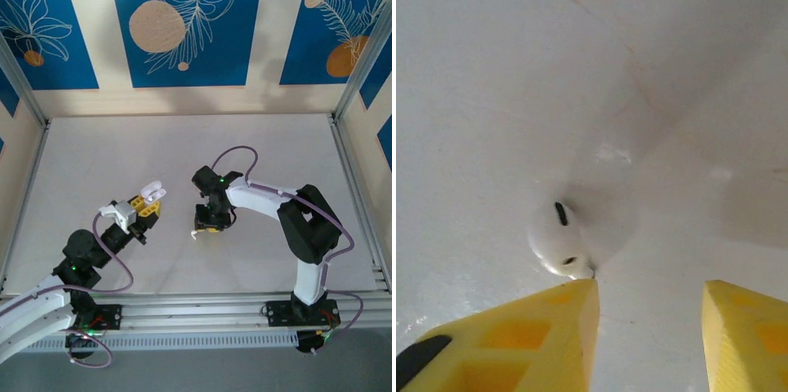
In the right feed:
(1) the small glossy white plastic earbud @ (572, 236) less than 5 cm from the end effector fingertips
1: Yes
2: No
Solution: 1
